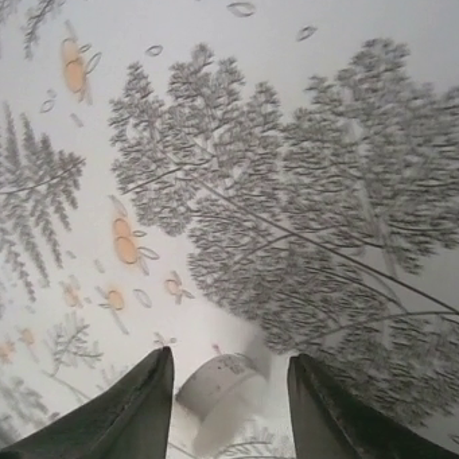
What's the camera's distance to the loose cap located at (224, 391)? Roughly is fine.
Approximately 6 in.

